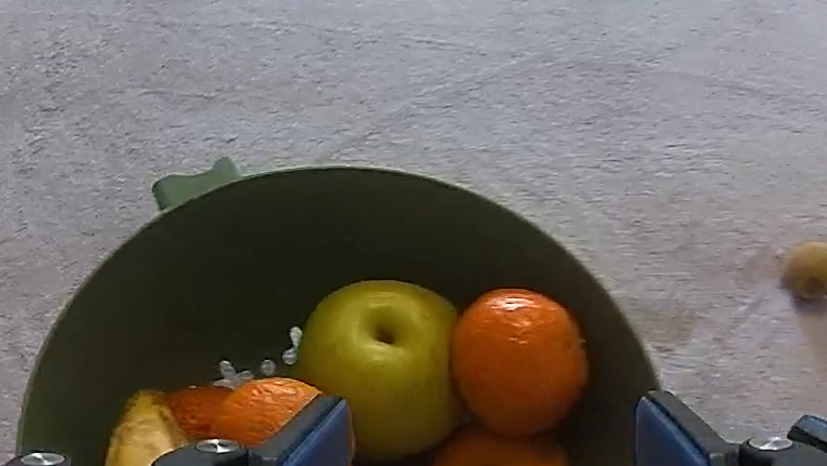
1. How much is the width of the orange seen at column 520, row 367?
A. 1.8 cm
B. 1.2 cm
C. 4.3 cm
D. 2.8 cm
C
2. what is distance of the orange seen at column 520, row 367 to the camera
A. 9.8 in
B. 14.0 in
A
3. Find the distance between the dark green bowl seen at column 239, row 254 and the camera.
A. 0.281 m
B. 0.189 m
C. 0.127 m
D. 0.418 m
A
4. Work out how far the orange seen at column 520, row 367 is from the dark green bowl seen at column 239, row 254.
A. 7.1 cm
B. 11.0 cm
B
